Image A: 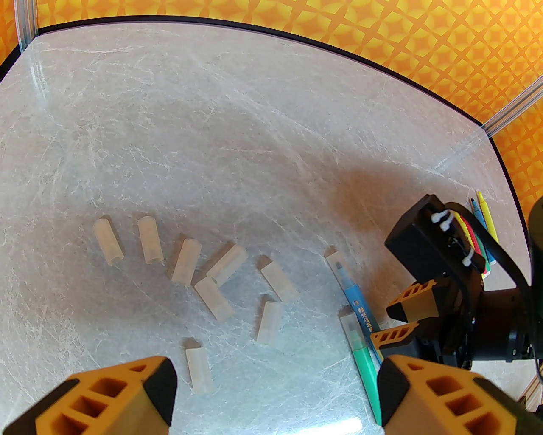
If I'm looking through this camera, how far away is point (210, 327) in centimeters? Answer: 21.3 cm
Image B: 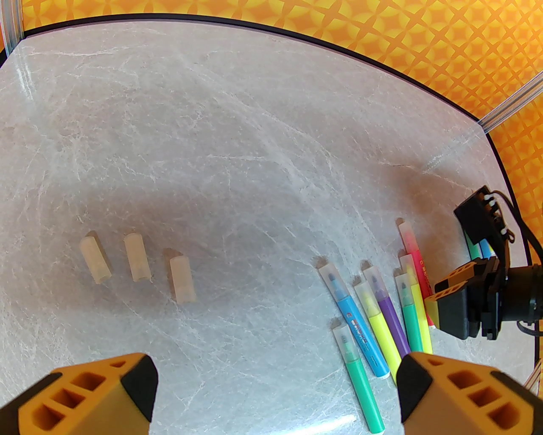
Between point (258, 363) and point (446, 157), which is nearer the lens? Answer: Point (258, 363)
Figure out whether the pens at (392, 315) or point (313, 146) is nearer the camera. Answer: The pens at (392, 315)
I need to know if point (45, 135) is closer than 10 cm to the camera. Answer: Nope
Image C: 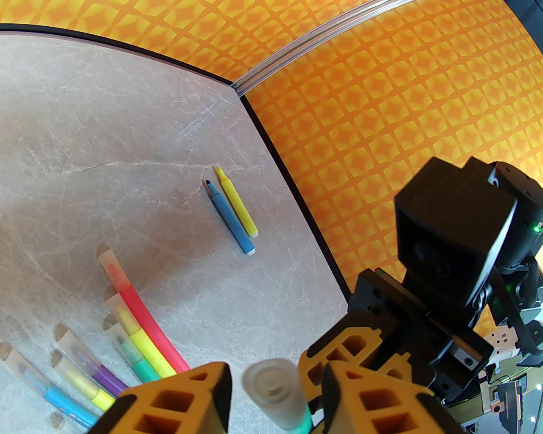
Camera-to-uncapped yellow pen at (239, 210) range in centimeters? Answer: 42.5 cm
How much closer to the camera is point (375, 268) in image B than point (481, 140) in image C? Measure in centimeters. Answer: 25.4 cm
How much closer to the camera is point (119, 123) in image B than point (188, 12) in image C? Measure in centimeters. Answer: 13.8 cm
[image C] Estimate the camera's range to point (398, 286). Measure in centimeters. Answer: 15.1 cm
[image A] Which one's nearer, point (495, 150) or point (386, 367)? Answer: Point (386, 367)
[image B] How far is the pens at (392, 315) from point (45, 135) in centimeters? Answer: 40.7 cm
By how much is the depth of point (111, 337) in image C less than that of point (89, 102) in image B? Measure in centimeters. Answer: 4.8 cm
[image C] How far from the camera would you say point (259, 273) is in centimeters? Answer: 41.6 cm
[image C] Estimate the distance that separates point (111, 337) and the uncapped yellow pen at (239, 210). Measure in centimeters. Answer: 27.3 cm
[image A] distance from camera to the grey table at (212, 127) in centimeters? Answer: 28.2 cm
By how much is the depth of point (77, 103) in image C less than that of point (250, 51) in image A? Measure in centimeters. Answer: 11.1 cm
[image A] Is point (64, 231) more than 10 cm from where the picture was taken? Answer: Yep
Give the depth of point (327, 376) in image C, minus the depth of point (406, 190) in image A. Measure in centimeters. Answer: -26.5 cm
